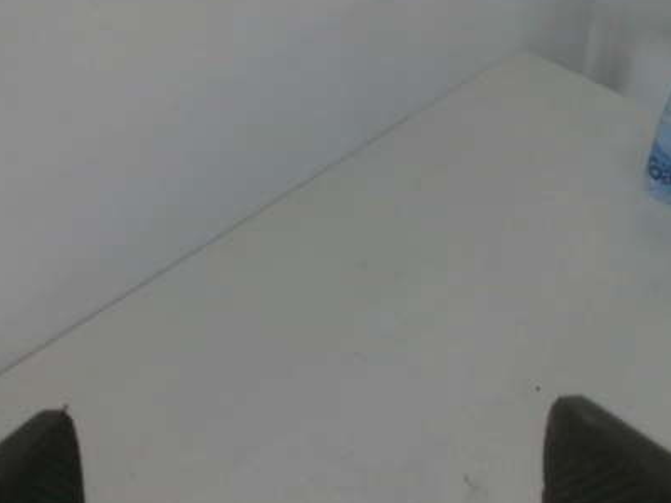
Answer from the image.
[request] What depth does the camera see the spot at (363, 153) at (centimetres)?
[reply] 87.0 centimetres
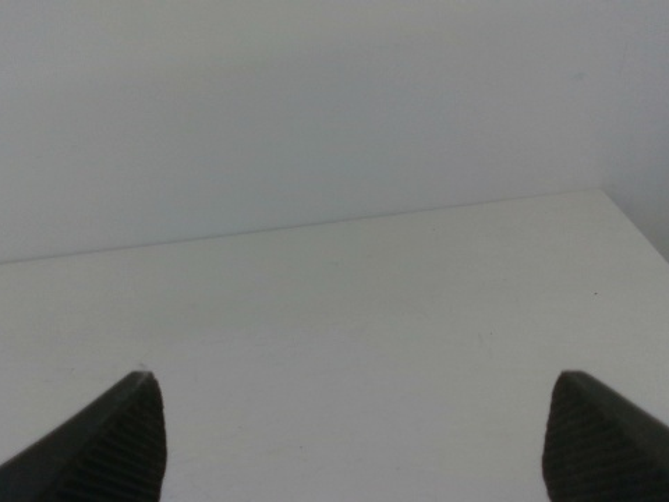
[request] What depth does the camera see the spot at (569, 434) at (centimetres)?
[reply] 10.9 centimetres
